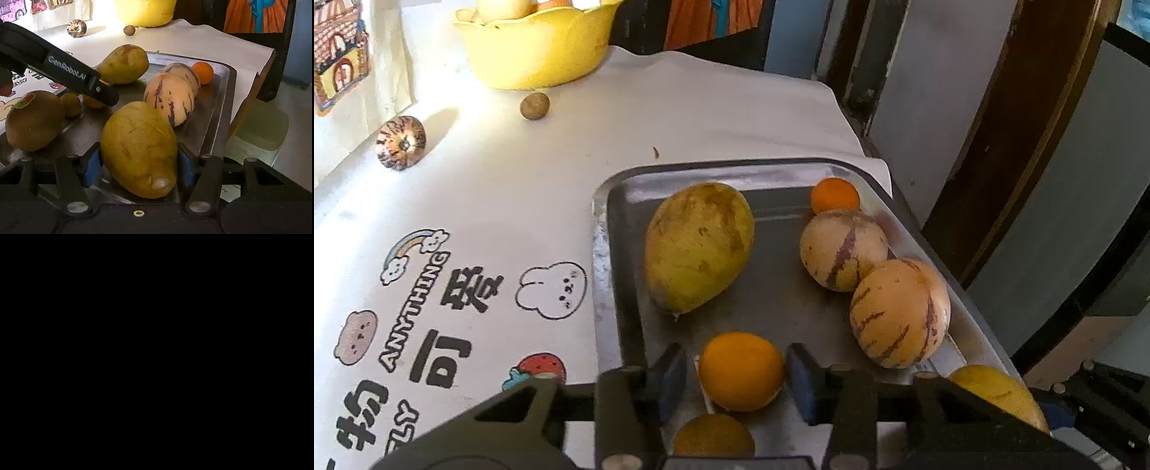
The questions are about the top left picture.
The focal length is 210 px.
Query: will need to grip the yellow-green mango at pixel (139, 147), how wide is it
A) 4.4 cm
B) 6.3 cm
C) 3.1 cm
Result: A
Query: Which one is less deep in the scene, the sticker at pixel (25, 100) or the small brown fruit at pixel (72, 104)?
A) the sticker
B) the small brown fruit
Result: A
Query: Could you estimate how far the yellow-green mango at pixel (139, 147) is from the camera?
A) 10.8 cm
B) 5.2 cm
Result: A
